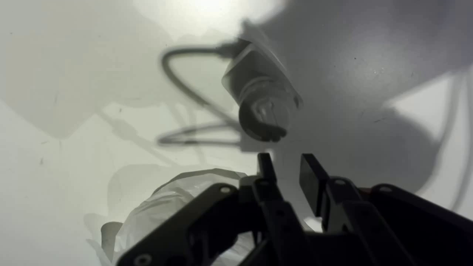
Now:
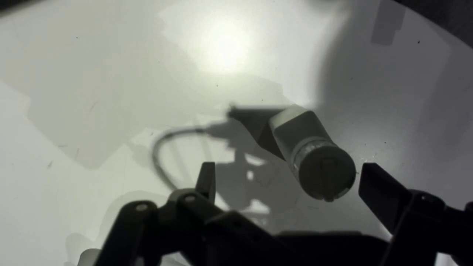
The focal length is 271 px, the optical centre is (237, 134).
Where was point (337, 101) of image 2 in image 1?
[297, 26]
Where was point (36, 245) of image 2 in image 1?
[61, 229]
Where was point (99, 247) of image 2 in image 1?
[115, 220]
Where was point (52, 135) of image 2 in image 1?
[32, 132]
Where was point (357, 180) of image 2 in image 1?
[336, 106]
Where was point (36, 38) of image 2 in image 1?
out of view
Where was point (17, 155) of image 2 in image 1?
[11, 158]
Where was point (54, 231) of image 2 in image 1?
[71, 215]
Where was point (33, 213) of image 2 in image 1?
[46, 204]
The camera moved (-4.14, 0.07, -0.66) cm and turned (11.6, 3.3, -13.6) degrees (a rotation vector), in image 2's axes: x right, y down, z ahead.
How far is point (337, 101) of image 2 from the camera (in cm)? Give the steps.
Same point in image 1: (297, 26)
Lens distortion: small
Corrected for the turn = (297, 26) rotated by (-11.6, -3.3, 13.6) degrees = (294, 100)
Shift in x = 294 - 337 = -43 px
Pixels from centre = 294 - 237 = 57 px
Depth = (focal length × move right - pixels from centre × move ahead) / shift = (271 × (-4.14) - 57 × (-0.66)) / (-43) = (-1121.94 - (-37.62)) / (-43) = -1084.32 / (-43) = 25.2 cm
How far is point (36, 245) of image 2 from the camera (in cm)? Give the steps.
Same point in image 1: (61, 229)
Lens distortion: small
Corrected for the turn = (61, 229) rotated by (-11.6, -3.3, 13.6) degrees = (-5, 248)
Shift in x = -5 - 36 = -41 px
Pixels from centre = -5 - 237 = -242 px
Depth = (focal length × move right - pixels from centre × move ahead) / shift = (271 × (-4.14) - (-242) × (-0.66)) / (-41) = (-1121.94 - 159.72) / (-41) = -1281.66 / (-41) = 31.3 cm
